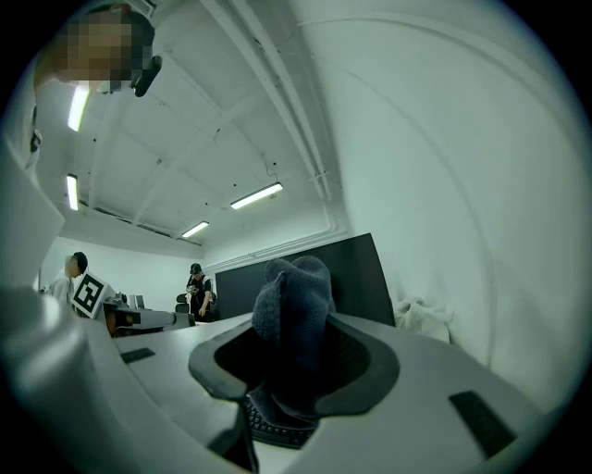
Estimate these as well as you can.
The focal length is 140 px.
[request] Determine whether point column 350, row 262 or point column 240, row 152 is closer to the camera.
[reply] Point column 350, row 262
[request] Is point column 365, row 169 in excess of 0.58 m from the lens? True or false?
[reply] True
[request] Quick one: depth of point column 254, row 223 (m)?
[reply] About 4.3 m
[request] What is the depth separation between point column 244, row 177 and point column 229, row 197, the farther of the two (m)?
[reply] About 0.5 m
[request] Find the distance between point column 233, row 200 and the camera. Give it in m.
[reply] About 3.5 m
